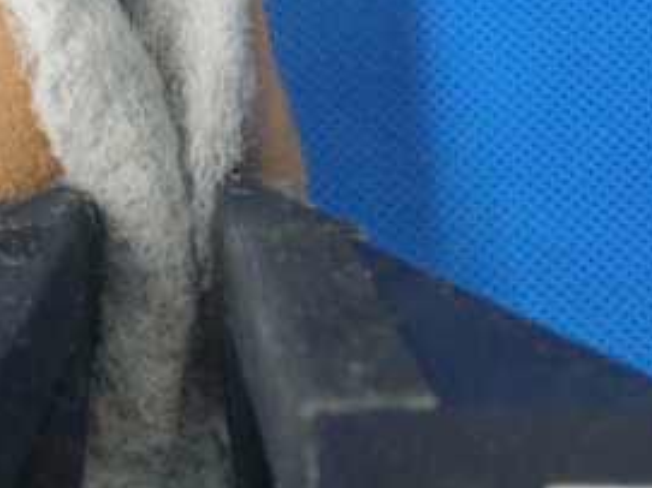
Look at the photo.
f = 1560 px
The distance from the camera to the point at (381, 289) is 10.8 cm.
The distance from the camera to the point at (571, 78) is 20.7 cm.
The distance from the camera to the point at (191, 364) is 15.7 cm.
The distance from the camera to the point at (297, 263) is 11.5 cm.
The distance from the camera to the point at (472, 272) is 20.1 cm.
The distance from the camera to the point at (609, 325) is 20.3 cm.
